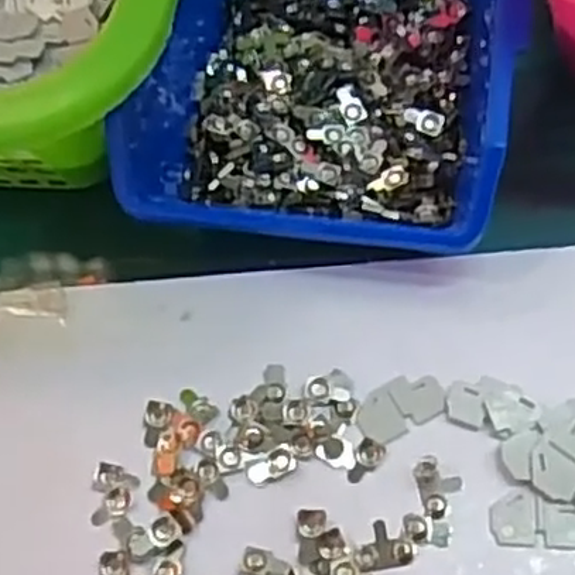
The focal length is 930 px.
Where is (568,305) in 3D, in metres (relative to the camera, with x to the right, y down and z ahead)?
(0.088, 0.006, 0.289)

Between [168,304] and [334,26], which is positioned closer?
[168,304]

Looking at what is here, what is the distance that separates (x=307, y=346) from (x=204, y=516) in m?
0.060

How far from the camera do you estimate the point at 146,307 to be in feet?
0.997

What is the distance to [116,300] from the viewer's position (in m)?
0.305

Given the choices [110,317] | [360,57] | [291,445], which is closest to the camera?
[291,445]

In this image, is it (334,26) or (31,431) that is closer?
(31,431)

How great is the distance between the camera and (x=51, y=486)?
0.919ft

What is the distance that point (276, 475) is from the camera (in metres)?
0.272

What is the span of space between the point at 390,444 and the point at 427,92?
12.9 cm

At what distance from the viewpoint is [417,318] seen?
29.2 cm

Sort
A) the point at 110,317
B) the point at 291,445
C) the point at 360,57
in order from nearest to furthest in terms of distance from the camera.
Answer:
the point at 291,445
the point at 110,317
the point at 360,57

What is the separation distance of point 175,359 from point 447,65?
143 millimetres

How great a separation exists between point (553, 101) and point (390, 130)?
7.0cm

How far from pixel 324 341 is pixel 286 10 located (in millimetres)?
136

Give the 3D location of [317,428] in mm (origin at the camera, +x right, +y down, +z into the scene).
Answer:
(9, 42, 277)

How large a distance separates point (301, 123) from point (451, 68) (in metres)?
0.058

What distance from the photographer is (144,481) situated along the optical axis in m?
0.279

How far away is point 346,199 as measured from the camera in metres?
0.316

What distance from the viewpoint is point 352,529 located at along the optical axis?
26.5 cm

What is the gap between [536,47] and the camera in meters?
0.341

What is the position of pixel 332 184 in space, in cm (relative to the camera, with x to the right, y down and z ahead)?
(1.6, -3.5, 32.0)

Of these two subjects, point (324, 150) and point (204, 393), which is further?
point (324, 150)
